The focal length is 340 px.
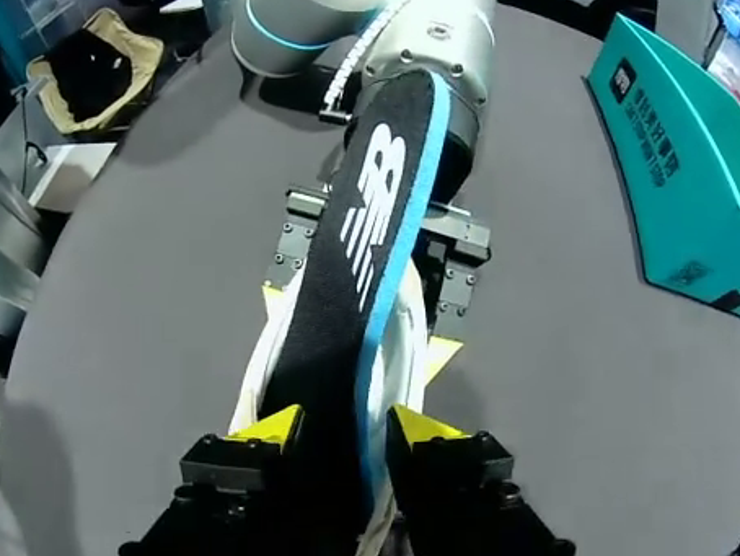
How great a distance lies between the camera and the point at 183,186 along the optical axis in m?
0.29

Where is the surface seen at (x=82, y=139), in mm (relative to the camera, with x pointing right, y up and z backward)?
(-1225, 612, -1015)

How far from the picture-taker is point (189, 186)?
0.964 ft

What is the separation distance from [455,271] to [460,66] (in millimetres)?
136

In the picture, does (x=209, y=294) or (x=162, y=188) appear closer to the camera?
(x=209, y=294)

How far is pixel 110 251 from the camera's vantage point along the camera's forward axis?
10.36 inches

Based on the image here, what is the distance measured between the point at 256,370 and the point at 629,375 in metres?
0.29

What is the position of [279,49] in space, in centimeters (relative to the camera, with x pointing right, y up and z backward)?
(-7.8, 20.8, -25.7)

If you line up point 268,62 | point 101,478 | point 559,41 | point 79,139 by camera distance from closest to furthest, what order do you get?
point 101,478 → point 268,62 → point 559,41 → point 79,139

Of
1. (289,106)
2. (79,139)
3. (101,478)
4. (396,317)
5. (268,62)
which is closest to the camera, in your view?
(396,317)

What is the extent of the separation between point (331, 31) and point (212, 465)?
0.30 meters

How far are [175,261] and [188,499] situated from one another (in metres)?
0.24

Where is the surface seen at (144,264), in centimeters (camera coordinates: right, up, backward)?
(-19.8, 1.2, -25.8)

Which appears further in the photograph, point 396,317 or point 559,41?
point 559,41

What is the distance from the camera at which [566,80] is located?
40.2cm

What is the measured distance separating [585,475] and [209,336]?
12.22 inches

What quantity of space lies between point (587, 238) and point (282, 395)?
29.9 cm

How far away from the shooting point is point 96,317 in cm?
23.5

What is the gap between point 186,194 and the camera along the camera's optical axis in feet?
0.95

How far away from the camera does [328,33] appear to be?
9.39 inches

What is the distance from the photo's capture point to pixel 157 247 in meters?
0.27

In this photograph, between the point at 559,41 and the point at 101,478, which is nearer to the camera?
the point at 101,478

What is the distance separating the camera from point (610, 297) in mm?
257
